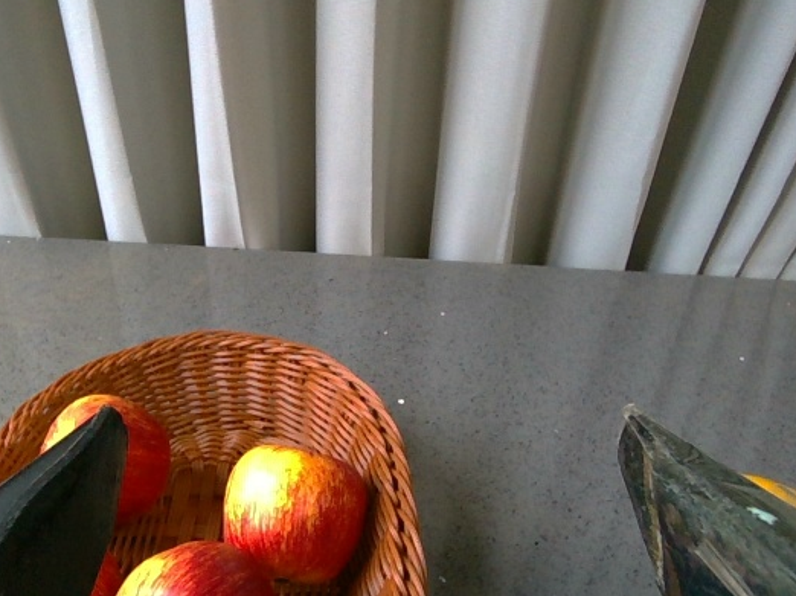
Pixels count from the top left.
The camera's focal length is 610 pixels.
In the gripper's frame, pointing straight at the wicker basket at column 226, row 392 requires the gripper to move down.
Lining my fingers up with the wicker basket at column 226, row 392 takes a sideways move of 2.7 inches to the left.
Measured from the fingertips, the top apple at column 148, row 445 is 10.4 inches away.
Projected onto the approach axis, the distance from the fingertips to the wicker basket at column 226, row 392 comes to 10.4 inches.
